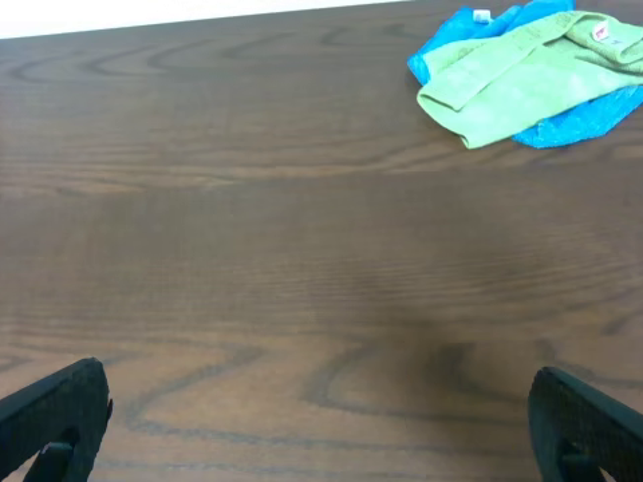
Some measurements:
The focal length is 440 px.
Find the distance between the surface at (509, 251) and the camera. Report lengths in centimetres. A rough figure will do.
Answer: It's 37 centimetres away.
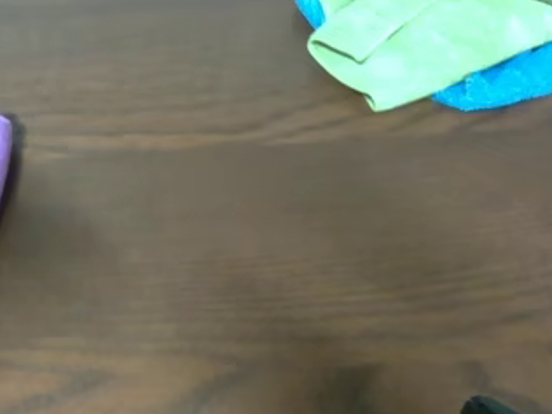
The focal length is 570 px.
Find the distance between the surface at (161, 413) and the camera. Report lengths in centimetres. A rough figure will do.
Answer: It's 31 centimetres away.
